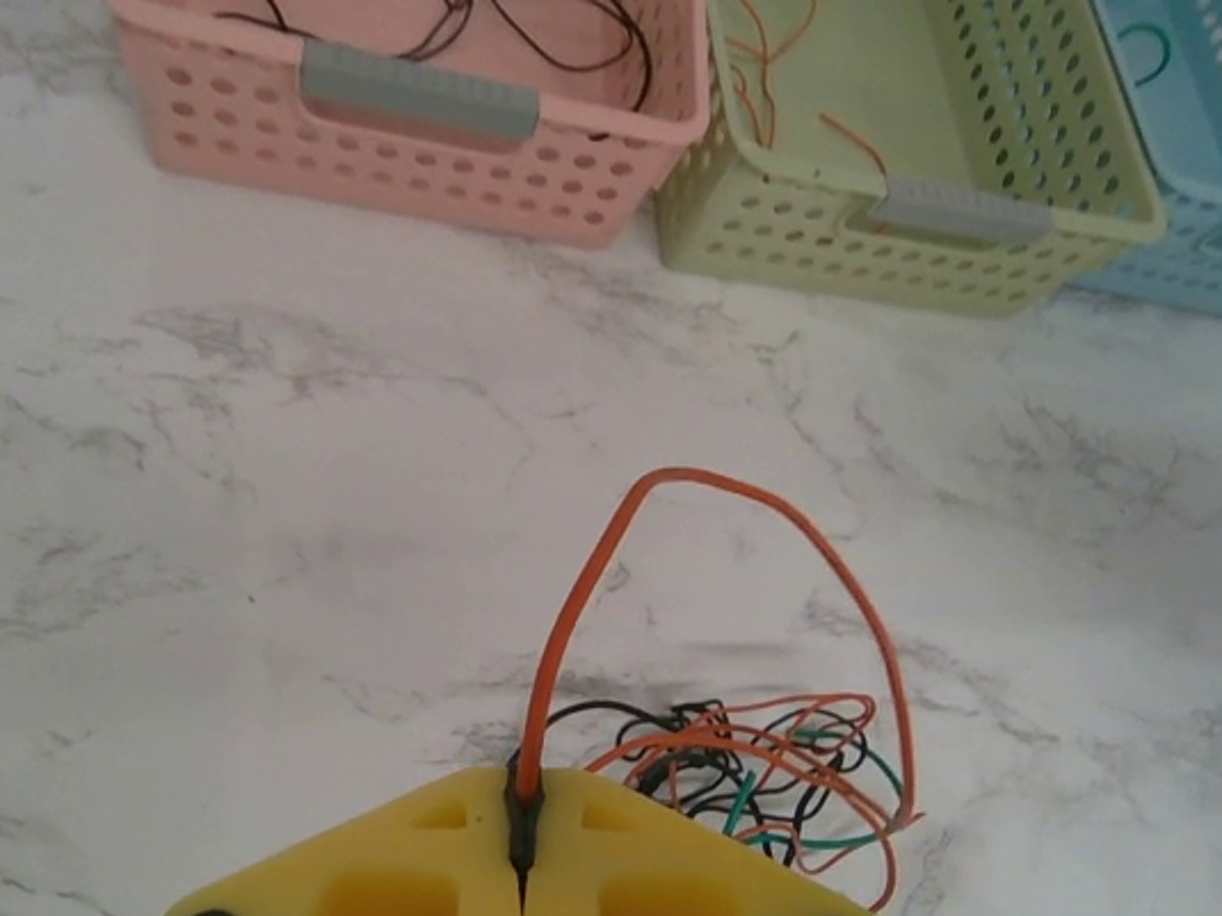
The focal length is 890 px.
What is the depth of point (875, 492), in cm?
39.2
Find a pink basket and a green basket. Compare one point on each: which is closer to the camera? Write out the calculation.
Pink basket: at (492, 138), depth ≈ 32.2 cm
Green basket: at (974, 165), depth ≈ 47.5 cm
Depths: 32.2 < 47.5
Answer: pink basket
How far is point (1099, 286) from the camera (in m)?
0.468
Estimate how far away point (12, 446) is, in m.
0.299
